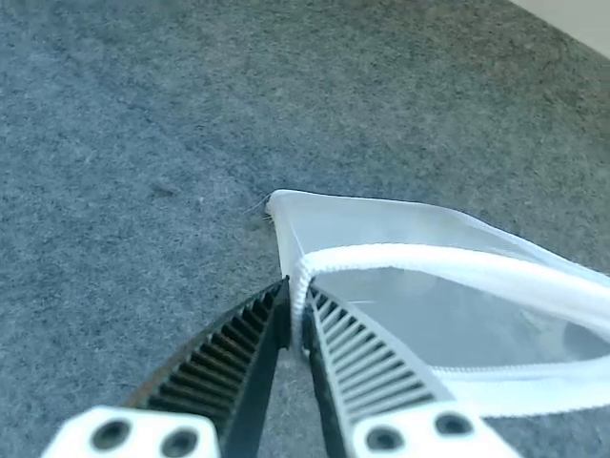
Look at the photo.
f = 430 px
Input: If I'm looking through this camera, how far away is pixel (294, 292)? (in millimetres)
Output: 132 millimetres
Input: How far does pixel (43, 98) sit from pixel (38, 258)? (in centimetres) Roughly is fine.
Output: 12 centimetres
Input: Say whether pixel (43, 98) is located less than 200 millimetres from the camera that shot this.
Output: no
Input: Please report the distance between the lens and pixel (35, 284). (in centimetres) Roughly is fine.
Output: 28 centimetres
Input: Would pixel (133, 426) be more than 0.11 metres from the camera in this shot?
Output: no
